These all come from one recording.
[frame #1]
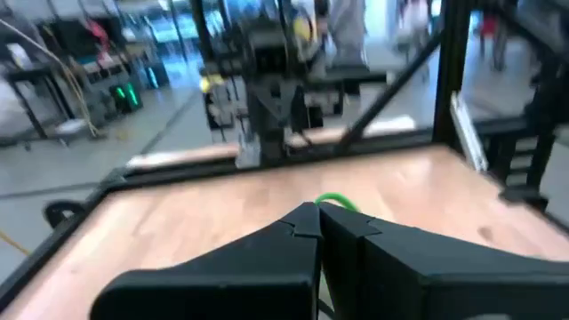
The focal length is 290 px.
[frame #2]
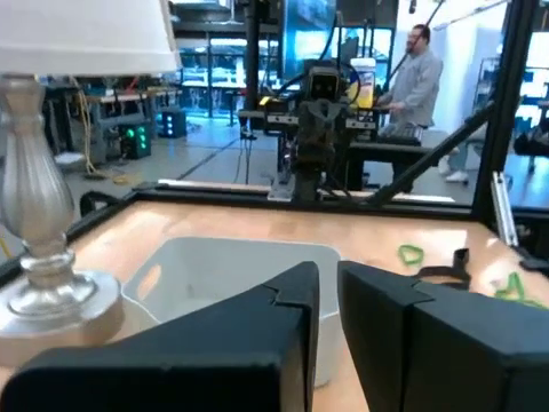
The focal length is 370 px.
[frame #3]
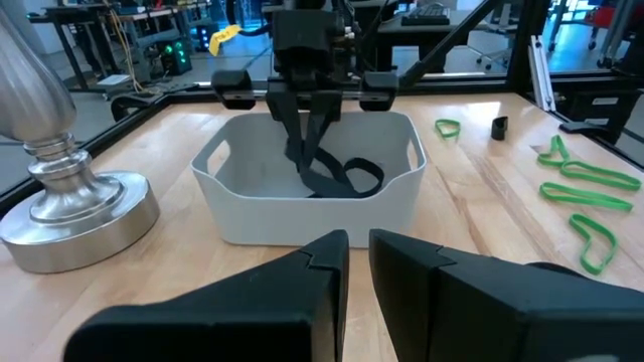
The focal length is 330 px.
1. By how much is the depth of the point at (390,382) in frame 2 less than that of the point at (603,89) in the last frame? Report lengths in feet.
1.9
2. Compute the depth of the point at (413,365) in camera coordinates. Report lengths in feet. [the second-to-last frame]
0.2
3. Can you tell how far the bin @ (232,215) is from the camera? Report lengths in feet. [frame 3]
0.9
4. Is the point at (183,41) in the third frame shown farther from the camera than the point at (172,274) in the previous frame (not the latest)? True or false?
True
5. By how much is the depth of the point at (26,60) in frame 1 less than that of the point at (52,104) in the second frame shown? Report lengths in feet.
2.1
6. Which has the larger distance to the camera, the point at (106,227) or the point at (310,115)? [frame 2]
point at (106,227)
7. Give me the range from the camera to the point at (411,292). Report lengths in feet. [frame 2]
0.2
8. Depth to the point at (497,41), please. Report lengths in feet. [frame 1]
11.3
